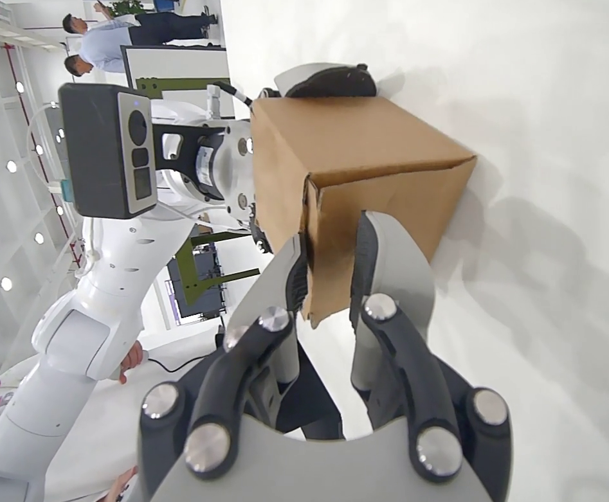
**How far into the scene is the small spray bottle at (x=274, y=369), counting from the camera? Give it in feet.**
No small spray bottle in view

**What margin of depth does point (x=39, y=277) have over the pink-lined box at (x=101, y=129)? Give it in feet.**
Not in this picture

**Where in the image do you see the box, and how far from the camera (in feet)?**
(x=352, y=148), 0.4 feet

